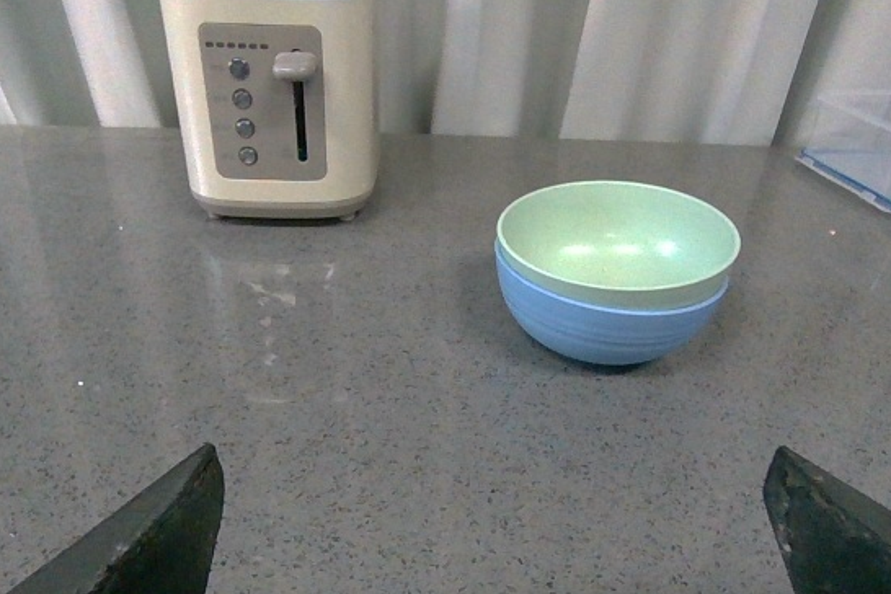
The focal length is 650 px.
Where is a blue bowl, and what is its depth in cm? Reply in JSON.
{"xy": [578, 330], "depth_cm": 35.3}
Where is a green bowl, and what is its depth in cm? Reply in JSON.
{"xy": [625, 245], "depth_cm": 44.1}
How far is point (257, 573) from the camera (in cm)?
25.3
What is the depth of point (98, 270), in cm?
45.9
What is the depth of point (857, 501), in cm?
8.5
